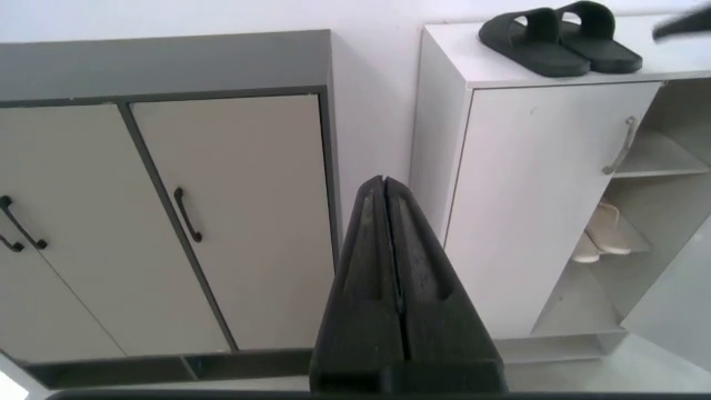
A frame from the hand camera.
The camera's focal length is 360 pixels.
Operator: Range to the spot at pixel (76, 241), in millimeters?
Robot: 547 mm
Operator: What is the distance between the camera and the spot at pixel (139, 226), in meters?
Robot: 0.533 m
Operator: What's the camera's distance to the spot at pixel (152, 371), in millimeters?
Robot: 845 mm
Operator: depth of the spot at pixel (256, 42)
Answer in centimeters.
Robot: 55.2 cm
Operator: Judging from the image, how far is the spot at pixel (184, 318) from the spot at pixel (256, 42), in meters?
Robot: 0.506 m
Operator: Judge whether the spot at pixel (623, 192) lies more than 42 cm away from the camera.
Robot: yep
